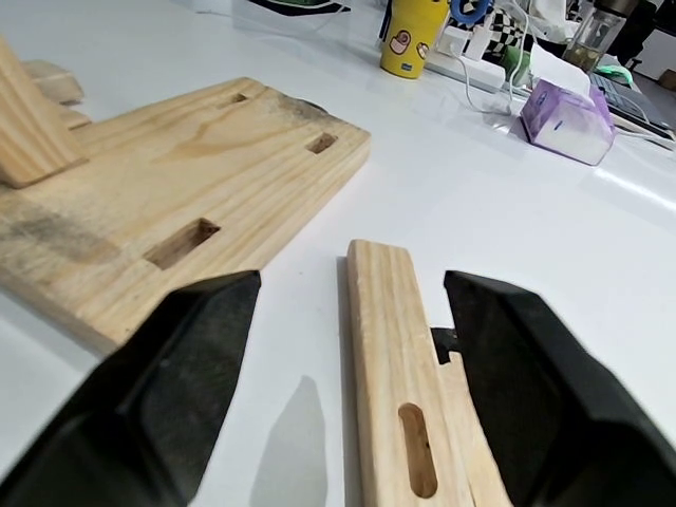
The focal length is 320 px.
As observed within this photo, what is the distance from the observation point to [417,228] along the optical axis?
0.239 m

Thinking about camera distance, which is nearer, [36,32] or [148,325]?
[148,325]

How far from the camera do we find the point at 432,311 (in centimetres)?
18.6

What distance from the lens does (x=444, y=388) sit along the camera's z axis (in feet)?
0.449

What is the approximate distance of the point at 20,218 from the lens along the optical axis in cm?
13.6

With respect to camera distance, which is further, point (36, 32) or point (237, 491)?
point (36, 32)

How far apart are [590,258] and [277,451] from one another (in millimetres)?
284

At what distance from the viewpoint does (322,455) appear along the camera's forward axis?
0.125m

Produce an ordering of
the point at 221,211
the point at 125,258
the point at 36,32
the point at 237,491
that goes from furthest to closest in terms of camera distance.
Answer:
the point at 36,32
the point at 221,211
the point at 125,258
the point at 237,491

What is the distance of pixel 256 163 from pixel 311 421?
0.154 m

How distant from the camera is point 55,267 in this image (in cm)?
12.5

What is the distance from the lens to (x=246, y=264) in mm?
157

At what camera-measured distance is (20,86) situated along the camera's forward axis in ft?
0.423

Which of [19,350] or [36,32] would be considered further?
[36,32]

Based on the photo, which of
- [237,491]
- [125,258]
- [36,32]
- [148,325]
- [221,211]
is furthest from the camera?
[36,32]

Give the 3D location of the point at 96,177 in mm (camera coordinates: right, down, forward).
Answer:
(-125, -45, 162)

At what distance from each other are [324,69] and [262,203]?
0.344 metres

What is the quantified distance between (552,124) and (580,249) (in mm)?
222

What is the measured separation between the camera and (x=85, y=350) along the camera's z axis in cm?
12.9

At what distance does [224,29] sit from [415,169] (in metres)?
0.364

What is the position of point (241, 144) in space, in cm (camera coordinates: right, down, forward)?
(-6.9, -8.2, 21.3)

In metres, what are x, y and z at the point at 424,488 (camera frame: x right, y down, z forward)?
(0.028, 0.079, 0.115)

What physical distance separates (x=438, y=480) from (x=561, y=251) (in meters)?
0.227
